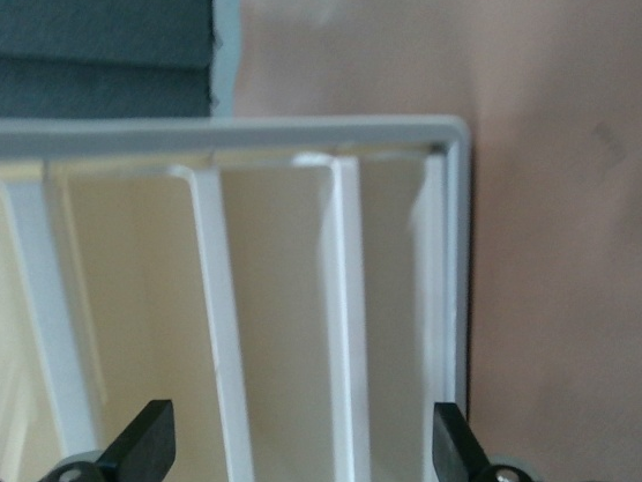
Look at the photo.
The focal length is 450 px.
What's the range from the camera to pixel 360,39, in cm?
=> 35.2
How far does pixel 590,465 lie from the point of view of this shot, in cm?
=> 21.6
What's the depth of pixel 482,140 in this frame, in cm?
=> 25.8
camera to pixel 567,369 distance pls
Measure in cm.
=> 22.3
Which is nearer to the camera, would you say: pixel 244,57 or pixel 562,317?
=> pixel 562,317
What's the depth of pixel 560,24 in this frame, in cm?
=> 20.9
